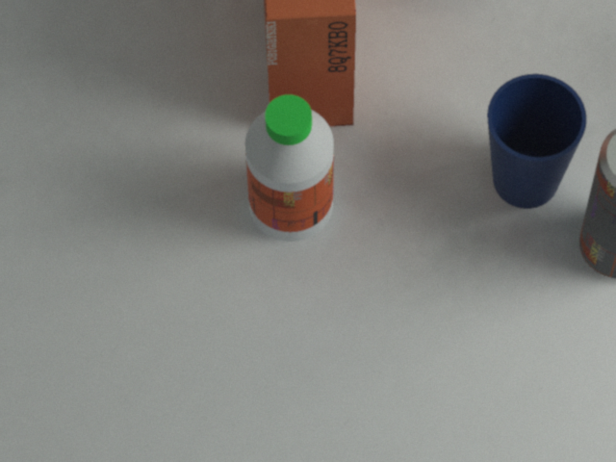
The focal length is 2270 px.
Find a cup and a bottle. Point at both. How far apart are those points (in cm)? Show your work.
Cup: at (533, 131), depth ≈ 155.5 cm
Bottle: at (290, 169), depth ≈ 146.7 cm
Gap in the image plane ≈ 16.8 cm
Depth gap = 155.5 − 146.7 = 8.8 cm
Total distance = √(gap in the image plane² + depth gap²) = √(16.8² + 8.8²) = 19.0 cm
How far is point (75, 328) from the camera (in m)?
1.525
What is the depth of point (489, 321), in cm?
152.6
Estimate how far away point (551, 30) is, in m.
1.623
